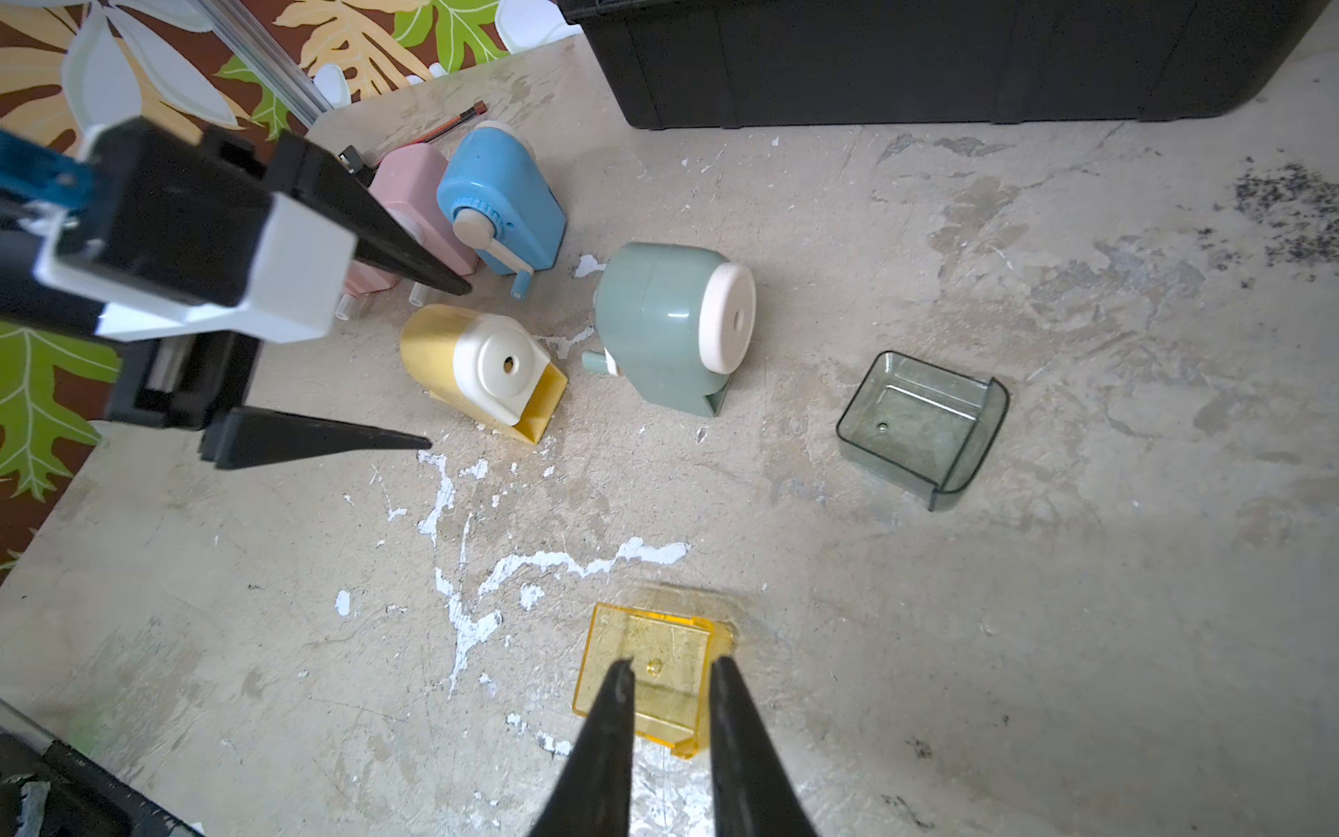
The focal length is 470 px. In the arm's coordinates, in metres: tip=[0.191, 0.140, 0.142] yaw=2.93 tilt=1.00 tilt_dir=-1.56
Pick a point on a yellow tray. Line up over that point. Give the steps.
Yellow tray: at (674, 634)
Going straight down, the gripper lands at: (769, 688)
Offset right in the image ≈ -0.043 m
Offset up in the image ≈ 0.021 m
Image right, in the arm's axes = (cos(yaw), sin(yaw)) = (cos(2.93), sin(2.93)) = (-0.978, 0.210)
Image up, in the arm's axes = (-sin(yaw), cos(yaw)) = (-0.210, -0.978)
Move = offset right · image right + offset up · image up = -0.043 · (-0.978, 0.210) + 0.021 · (-0.210, -0.978) = (0.038, -0.030) m
Target = tip + move = (0.191, 0.140) + (0.038, -0.030) = (0.229, 0.110) m
Length of the move = √(0.038² + (-0.030)²) = 0.048 m
Lined up already (within 0.02 m)? 0.048 ≥ 0.02, so no
